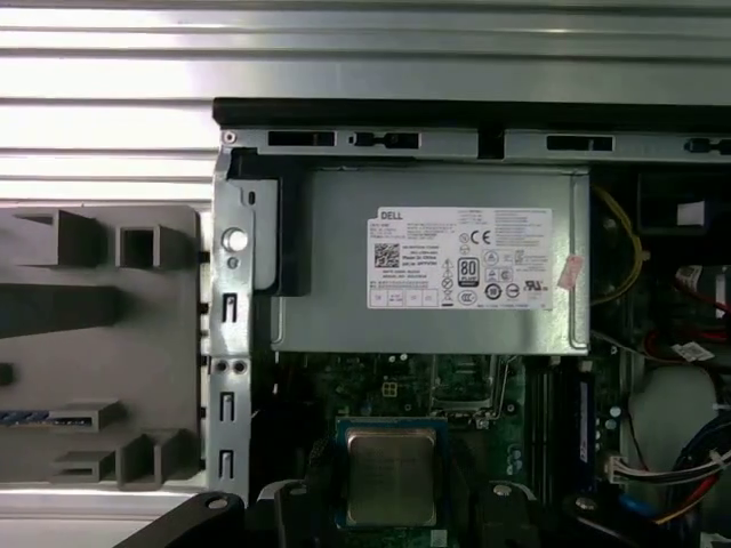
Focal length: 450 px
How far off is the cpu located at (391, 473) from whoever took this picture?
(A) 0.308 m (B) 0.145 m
B
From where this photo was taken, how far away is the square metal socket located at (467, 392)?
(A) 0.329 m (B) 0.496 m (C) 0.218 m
A
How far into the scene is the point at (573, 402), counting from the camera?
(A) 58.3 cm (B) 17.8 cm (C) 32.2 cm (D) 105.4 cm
C
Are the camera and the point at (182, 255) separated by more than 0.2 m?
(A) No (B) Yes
B
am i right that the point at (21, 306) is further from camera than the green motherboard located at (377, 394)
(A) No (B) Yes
A
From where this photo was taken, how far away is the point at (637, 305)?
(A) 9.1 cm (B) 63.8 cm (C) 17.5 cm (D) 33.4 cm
D
